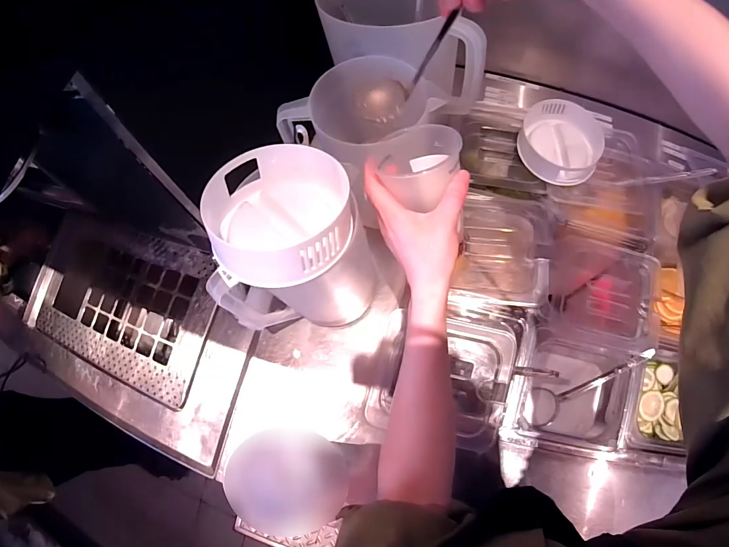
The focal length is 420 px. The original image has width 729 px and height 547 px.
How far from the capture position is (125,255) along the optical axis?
0.679 meters

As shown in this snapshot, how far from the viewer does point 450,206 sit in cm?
34.7

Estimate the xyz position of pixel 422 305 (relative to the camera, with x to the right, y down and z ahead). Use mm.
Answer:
(49, 27, 348)

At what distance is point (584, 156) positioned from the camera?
0.553m

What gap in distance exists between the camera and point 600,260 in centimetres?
55.1

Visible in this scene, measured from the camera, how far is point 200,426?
0.553 m

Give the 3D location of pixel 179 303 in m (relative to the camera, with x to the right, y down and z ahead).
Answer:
(-0.299, 0.048, 0.621)

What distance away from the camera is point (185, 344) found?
1.961ft

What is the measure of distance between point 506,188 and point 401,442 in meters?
0.481

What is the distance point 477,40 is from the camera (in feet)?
1.334

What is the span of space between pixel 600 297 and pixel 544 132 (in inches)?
10.30

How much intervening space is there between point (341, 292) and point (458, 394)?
0.655ft

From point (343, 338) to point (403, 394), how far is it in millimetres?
230

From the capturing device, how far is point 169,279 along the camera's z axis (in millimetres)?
640

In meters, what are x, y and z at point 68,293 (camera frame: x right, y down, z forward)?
(-0.574, 0.036, 0.651)

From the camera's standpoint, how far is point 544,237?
54.6cm

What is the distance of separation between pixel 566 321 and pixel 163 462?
1177 mm
